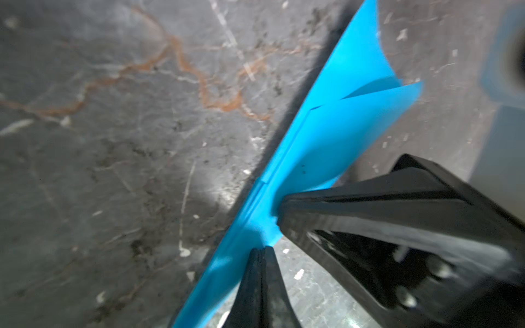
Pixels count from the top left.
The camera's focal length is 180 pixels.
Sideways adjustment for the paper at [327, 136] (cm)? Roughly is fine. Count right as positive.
4

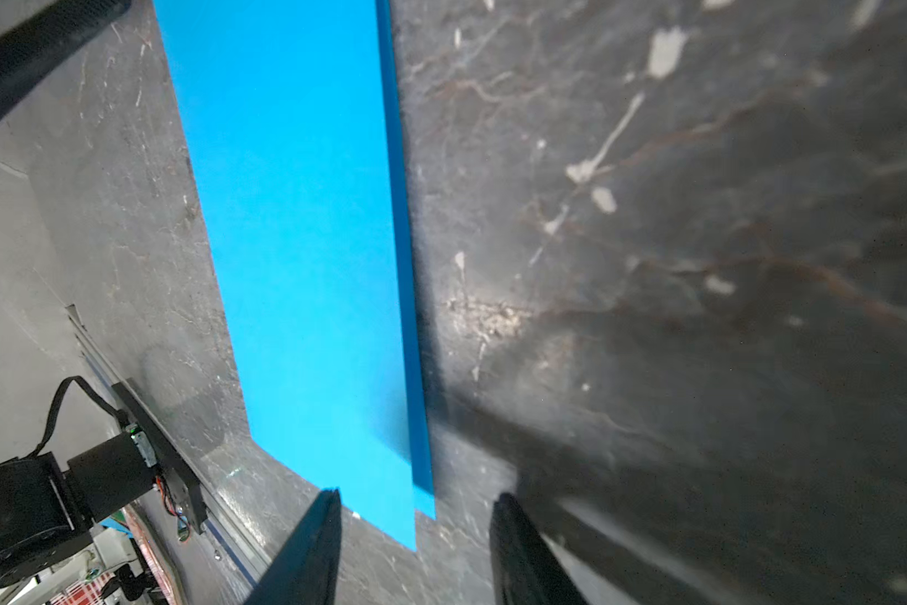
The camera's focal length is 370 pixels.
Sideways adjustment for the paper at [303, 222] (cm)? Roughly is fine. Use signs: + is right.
-3

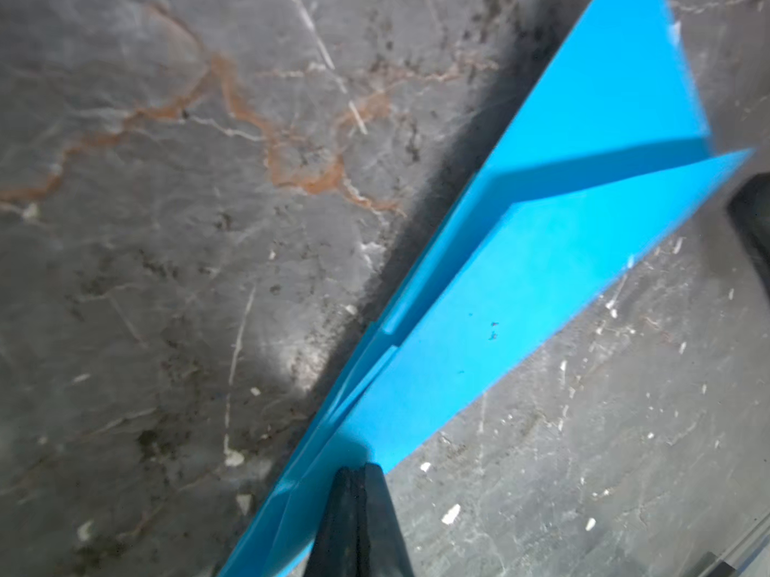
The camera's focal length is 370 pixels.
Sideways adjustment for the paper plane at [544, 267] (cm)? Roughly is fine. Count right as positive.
5

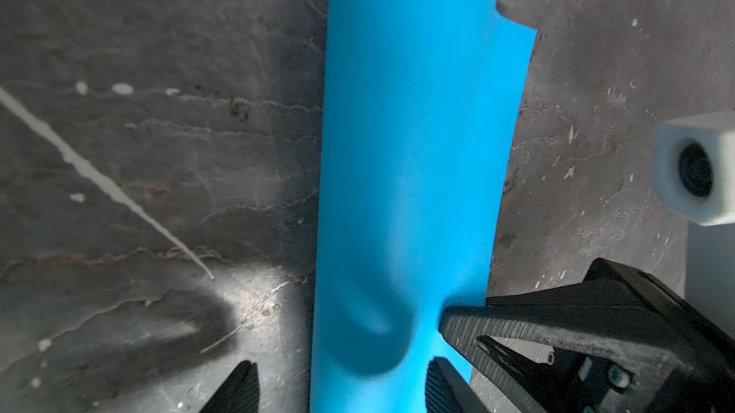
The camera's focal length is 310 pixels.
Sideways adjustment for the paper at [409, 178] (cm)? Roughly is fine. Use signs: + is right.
2

